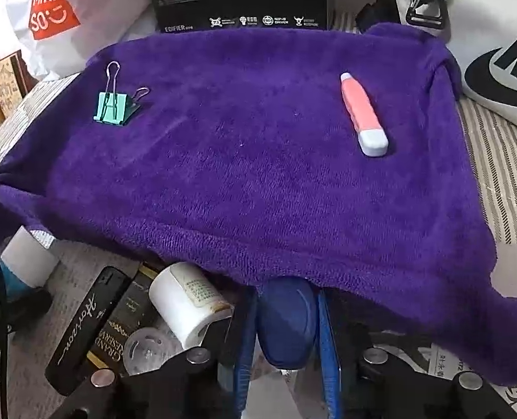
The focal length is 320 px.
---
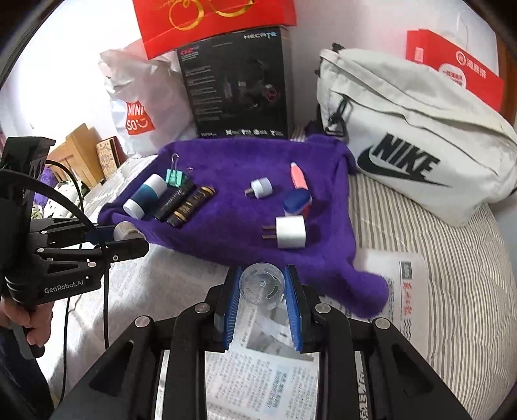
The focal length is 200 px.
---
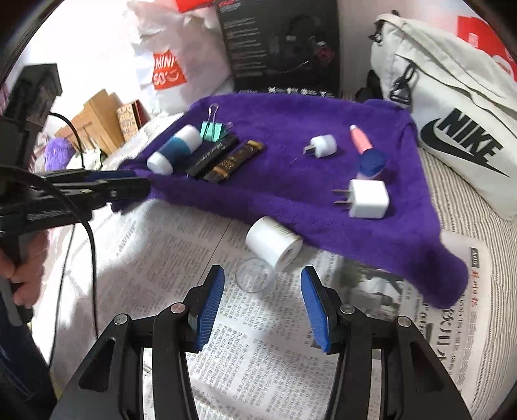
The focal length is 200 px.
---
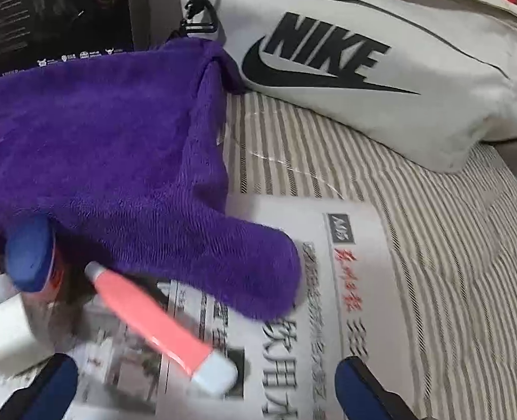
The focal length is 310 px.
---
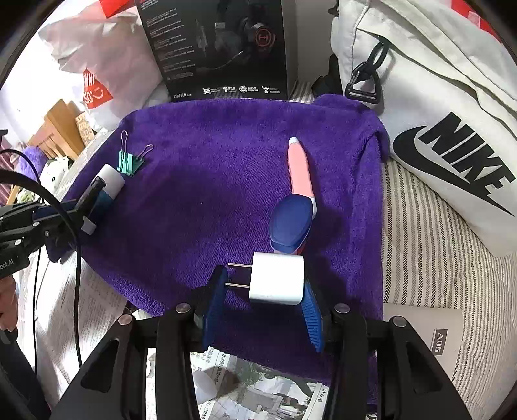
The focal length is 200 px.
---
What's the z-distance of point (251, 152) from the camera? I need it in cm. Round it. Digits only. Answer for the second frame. 32
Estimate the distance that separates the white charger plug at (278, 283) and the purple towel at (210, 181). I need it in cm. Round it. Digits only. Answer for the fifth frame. 12
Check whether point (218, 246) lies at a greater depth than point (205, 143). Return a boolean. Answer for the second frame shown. False
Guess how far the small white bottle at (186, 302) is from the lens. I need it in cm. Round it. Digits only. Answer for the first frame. 12
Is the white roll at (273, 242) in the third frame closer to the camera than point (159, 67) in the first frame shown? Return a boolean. True
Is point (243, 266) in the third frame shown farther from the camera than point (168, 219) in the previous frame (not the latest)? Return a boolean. True
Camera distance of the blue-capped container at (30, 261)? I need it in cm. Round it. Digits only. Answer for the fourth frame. 11
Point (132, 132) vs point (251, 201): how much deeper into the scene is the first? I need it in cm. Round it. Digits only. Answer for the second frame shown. 8
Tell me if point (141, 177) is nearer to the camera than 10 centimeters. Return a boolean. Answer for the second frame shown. False
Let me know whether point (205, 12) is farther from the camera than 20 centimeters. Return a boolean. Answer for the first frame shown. True
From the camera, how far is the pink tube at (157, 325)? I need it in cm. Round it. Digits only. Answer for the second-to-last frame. 12
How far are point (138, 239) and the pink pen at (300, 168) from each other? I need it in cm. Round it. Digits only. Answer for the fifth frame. 15
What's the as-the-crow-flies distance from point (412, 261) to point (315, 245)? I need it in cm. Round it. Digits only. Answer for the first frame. 5
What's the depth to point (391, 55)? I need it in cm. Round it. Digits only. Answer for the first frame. 21
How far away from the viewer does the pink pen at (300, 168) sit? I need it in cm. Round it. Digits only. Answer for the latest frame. 16
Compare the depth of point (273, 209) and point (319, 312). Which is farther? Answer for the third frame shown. point (273, 209)
